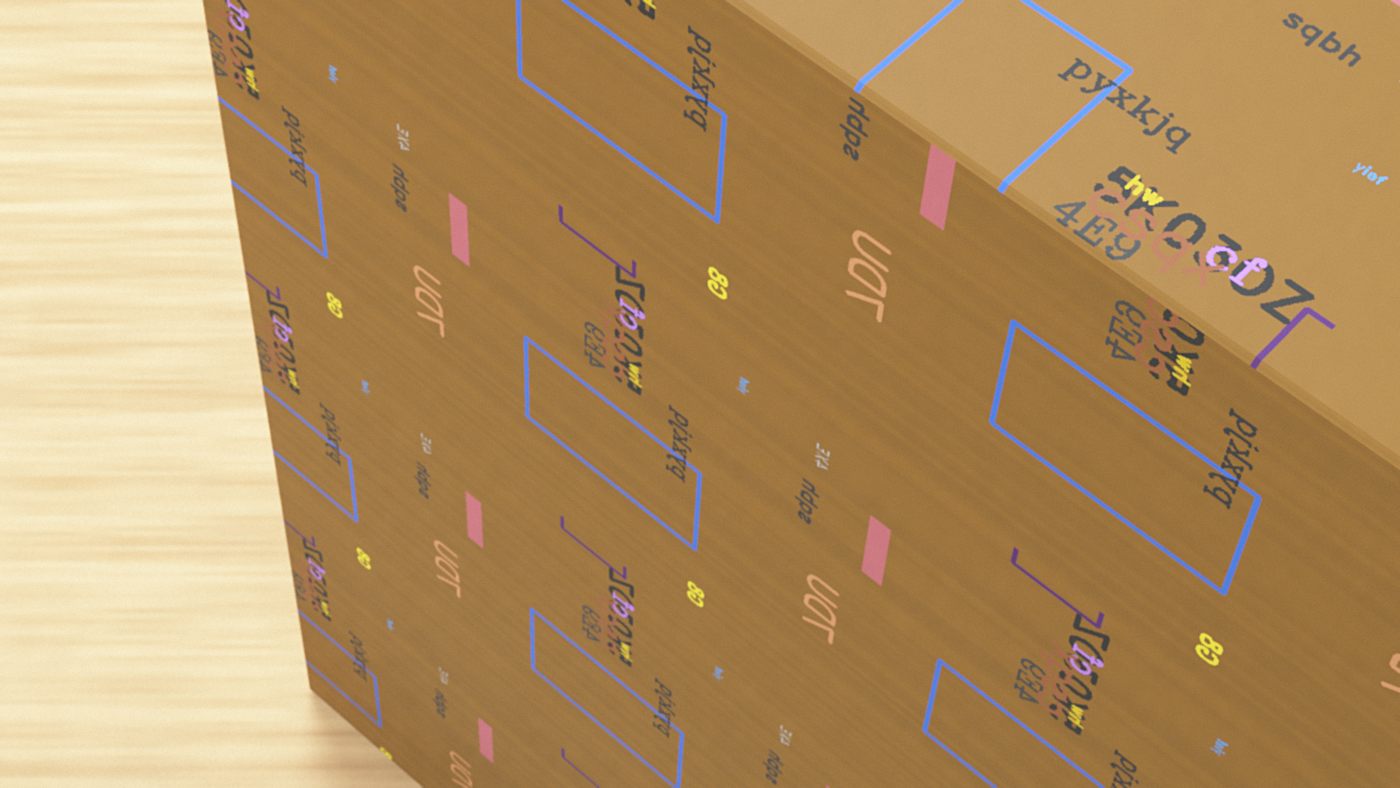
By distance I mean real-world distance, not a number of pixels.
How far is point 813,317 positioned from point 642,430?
5.9cm

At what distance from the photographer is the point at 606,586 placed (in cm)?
44.2

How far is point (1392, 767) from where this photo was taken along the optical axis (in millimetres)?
319

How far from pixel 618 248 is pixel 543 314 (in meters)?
0.031

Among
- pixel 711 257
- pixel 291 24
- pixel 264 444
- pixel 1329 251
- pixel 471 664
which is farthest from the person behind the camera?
pixel 264 444

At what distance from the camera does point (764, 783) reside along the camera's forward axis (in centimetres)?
44.7

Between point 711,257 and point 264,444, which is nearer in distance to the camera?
point 711,257

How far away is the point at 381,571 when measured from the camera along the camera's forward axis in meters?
0.509

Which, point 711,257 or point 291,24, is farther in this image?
point 291,24

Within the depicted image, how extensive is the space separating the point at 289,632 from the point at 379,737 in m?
0.035

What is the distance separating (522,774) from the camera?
0.523m

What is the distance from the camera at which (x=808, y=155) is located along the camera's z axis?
1.064ft

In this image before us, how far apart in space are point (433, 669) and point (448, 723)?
0.057ft

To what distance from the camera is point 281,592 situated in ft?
1.953

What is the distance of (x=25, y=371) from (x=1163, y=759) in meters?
0.344

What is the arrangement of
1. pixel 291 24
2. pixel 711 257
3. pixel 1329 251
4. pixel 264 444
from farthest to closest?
pixel 264 444
pixel 291 24
pixel 711 257
pixel 1329 251

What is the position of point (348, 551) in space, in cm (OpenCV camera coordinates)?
(-6.3, 2.8, 51.4)

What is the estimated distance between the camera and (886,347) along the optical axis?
33.9cm

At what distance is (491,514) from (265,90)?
0.081 m

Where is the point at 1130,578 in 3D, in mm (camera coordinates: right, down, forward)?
(50, 22, 333)

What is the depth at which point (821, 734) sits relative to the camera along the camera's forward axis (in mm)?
420

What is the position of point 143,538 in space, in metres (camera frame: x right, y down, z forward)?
(-0.117, 0.031, 0.601)

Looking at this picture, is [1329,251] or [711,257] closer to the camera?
[1329,251]
